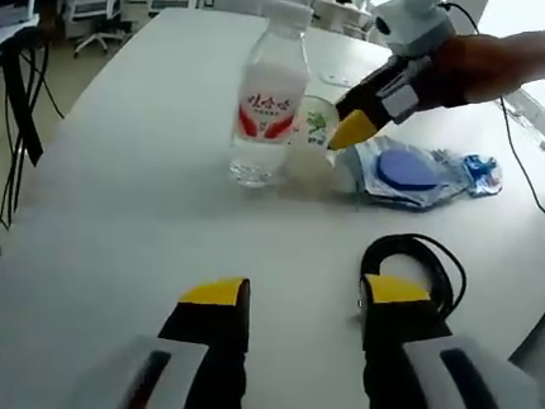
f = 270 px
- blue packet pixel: (406, 171)
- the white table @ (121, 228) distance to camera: 206 mm.
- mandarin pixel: Not in view.
